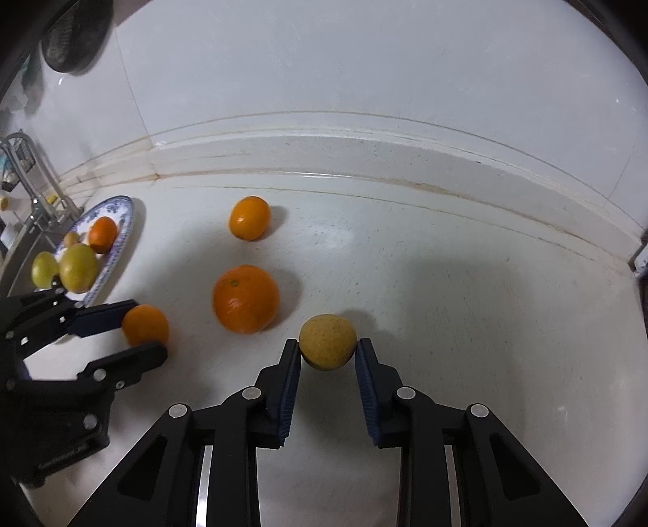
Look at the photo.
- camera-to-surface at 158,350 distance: 115 mm.
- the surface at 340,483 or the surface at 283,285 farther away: The surface at 283,285.
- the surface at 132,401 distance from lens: 117 mm.
